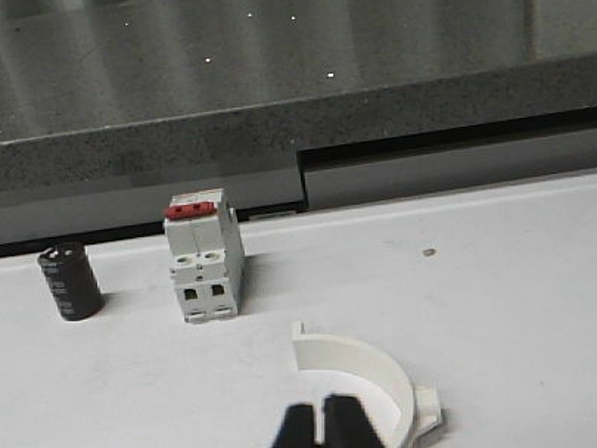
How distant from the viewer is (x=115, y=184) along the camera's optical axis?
0.576 m

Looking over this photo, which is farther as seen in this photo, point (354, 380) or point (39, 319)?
point (39, 319)

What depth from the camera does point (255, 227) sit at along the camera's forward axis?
0.573 m

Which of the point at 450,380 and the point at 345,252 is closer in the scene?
the point at 450,380

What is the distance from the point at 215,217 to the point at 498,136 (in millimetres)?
248

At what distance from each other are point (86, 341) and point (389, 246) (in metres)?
0.214

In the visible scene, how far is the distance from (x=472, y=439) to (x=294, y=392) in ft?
0.330

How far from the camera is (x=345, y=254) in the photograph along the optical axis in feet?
1.682

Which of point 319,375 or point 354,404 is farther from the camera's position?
point 319,375

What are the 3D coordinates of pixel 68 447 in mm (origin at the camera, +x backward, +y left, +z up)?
(-383, 121, -118)

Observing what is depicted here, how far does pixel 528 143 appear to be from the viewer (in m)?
0.563

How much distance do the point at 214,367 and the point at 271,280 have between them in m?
0.092

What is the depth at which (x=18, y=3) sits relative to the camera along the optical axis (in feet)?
3.577

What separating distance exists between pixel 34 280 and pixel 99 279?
54 mm

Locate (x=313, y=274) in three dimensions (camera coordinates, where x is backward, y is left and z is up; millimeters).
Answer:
(-496, -10, -35)

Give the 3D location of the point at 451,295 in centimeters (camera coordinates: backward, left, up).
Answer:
(-44.7, -9.5, -4.4)

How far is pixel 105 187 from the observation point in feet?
1.897

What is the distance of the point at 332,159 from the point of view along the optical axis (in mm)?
584

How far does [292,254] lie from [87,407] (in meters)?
0.182

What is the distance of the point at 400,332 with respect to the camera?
42.3cm

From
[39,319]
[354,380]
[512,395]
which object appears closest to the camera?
[512,395]

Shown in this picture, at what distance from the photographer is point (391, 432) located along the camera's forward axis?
351 millimetres

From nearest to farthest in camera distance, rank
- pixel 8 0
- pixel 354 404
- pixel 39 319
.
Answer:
pixel 354 404, pixel 39 319, pixel 8 0
